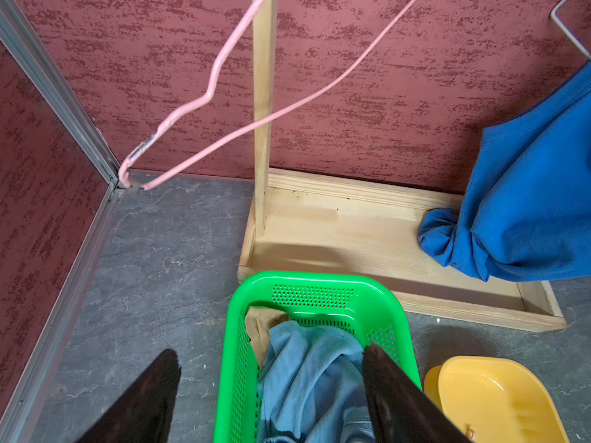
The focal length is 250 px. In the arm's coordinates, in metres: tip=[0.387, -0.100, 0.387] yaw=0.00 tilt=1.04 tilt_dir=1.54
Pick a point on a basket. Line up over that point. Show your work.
Basket: at (350, 302)
Going straight down, the gripper lands at: (258, 382)
Offset right in the image ~ 0.156 m
Offset up in the image ~ 0.109 m
Image right, in the arm's axes = (cos(yaw), sin(yaw)) = (cos(0.00), sin(0.00)) = (1.000, 0.000)
Image up, in the arm's axes = (-sin(yaw), cos(yaw)) = (0.000, 1.000)
Move = offset right * image right + offset up * image up = 0.156 * (1.000, 0.000) + 0.109 * (0.000, 1.000) = (0.156, 0.109) m
Target = tip + move = (0.387, -0.100) + (0.156, 0.109) = (0.543, 0.009) m
Length of the move = sqrt(0.156**2 + 0.109**2) = 0.190 m
Lined up to begin with (within 0.02 m)? 0.190 >= 0.02, so no
